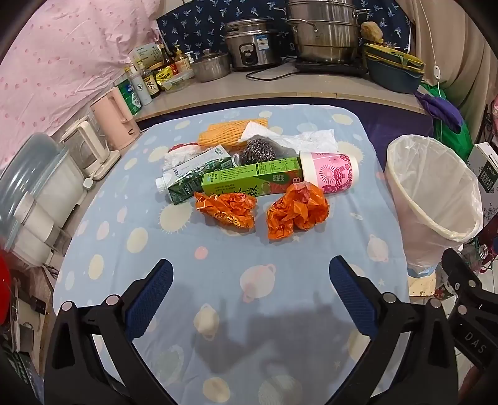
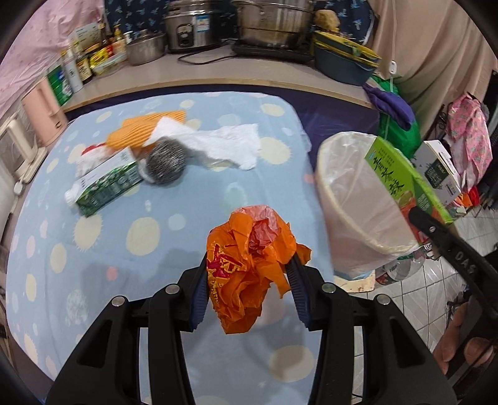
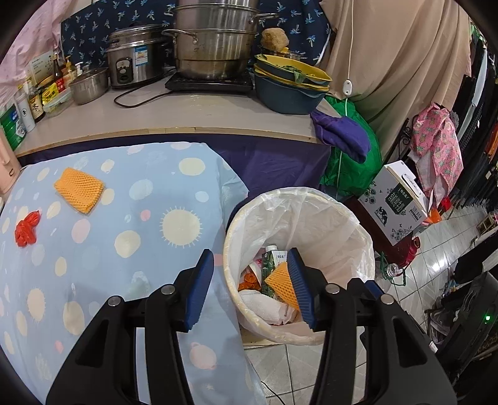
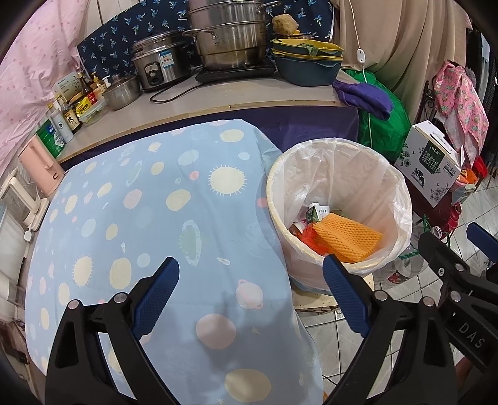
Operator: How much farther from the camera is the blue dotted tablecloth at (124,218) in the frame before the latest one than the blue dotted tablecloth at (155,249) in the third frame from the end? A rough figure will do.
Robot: 5 centimeters
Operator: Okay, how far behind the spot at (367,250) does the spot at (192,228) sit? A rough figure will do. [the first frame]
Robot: 7 centimeters
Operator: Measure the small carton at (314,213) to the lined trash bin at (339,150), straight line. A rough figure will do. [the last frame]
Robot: 15 centimeters
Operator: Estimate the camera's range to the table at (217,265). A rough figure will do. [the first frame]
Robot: 23 centimeters
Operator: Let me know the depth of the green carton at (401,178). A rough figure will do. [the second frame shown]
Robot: 16 centimeters
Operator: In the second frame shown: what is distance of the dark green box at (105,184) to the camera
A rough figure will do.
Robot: 21 centimeters
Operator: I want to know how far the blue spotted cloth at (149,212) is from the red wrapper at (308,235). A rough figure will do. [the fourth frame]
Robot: 30 centimeters
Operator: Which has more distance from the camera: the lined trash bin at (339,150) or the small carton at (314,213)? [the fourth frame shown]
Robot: the small carton
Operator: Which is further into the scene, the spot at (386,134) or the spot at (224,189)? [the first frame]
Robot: the spot at (386,134)
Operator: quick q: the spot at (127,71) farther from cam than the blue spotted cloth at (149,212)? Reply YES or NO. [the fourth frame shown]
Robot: YES
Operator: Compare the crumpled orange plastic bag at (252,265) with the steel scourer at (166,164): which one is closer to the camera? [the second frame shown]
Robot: the crumpled orange plastic bag
